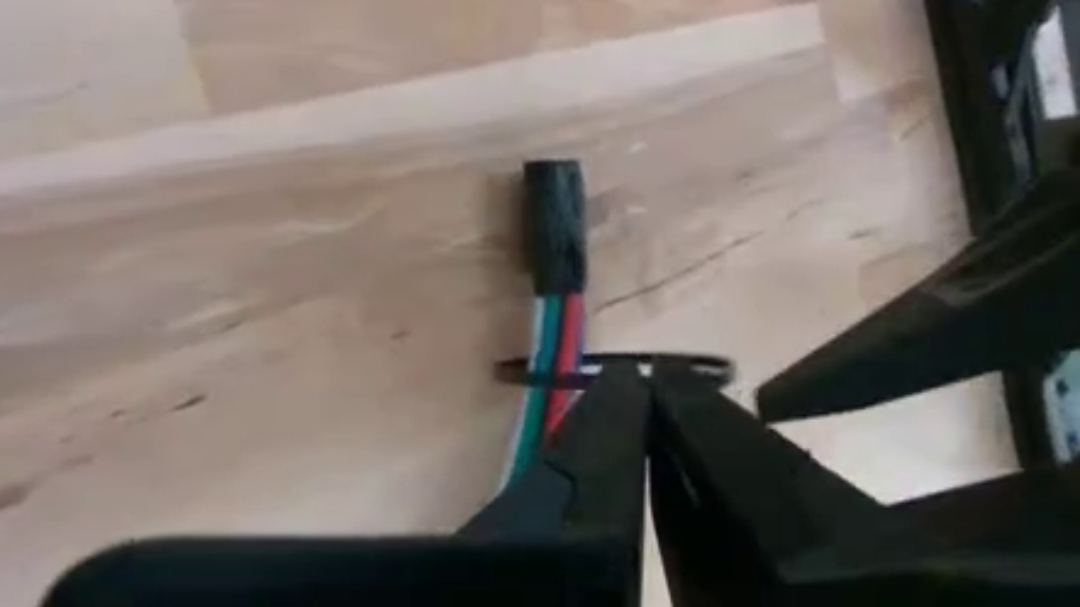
**Question:** Exceeds 3 centimeters in width: the black connector at (554, 179)?
**Answer:** No

**Question:** Next: overall length of the black connector at (554, 179). Reply in plain English.
**Answer:** About 3.6 centimeters.

